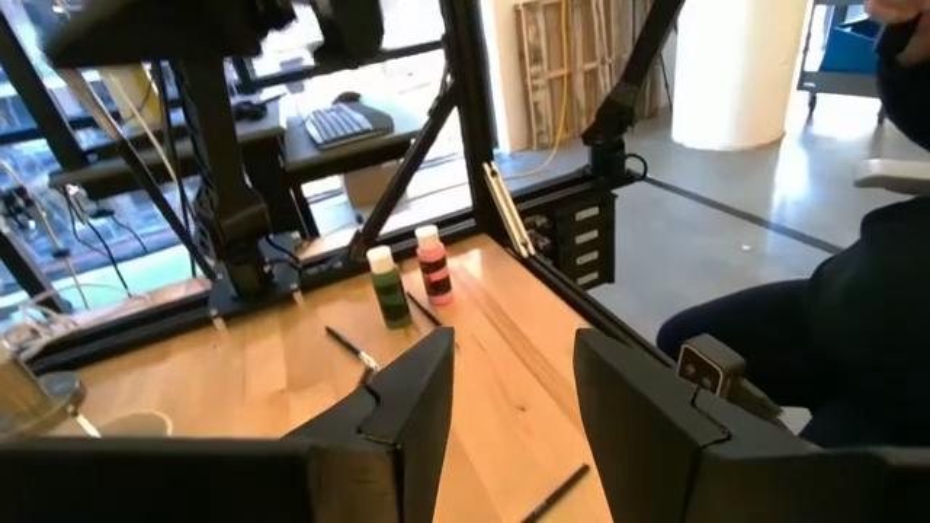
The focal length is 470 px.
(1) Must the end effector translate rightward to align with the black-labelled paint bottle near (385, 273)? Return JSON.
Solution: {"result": false}
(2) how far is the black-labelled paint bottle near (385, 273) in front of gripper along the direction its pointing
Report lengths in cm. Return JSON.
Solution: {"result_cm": 40.6}
